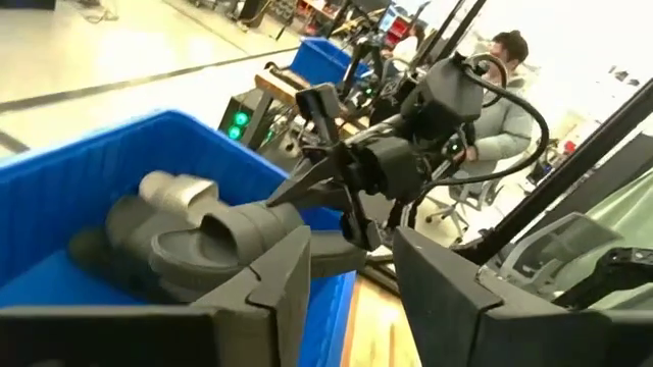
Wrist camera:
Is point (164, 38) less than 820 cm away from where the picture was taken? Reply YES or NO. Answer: YES
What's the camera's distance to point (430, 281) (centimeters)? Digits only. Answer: 7.8
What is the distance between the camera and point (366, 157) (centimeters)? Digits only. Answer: 33.3
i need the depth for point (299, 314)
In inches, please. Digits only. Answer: 3.3
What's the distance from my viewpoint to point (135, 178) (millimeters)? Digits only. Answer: 598
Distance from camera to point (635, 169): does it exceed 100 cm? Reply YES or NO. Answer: YES
